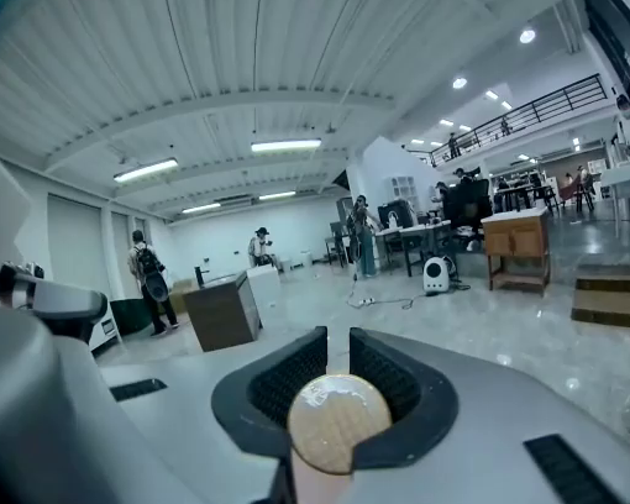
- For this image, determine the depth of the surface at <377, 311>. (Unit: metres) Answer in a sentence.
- It's 2.01 meters away.
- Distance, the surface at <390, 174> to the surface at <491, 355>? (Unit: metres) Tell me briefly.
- Best guess: 4.79 meters.
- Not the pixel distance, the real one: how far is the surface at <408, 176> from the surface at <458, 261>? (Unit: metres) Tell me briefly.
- Around 3.53 meters.
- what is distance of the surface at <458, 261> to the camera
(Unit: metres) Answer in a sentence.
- The camera is 2.19 meters from the surface at <458, 261>.
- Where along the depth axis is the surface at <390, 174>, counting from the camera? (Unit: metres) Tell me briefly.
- Estimated at 4.56 meters.
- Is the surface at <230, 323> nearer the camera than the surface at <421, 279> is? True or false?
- true
